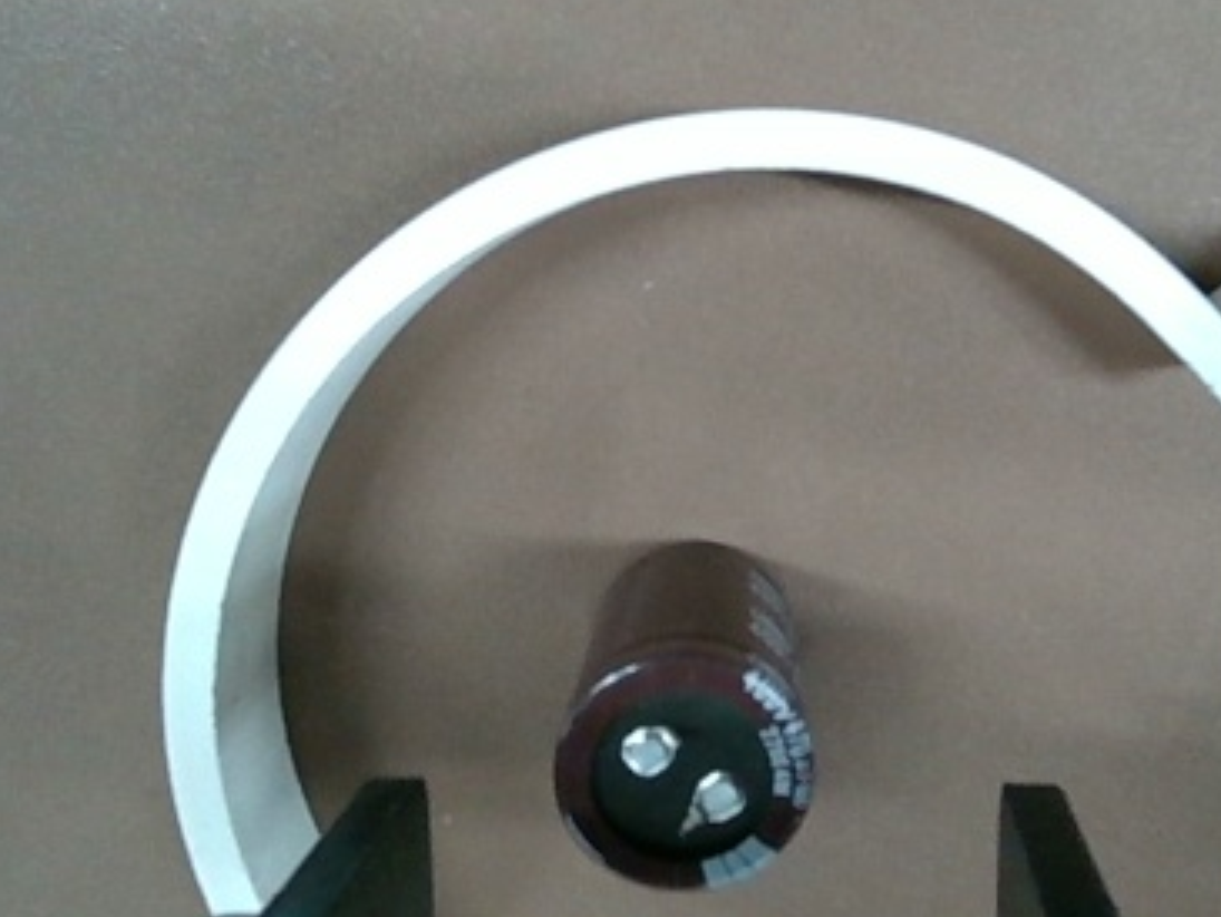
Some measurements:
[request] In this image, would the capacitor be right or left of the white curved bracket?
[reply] right
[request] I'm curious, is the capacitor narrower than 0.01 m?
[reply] nope
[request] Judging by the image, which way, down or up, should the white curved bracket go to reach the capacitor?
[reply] down
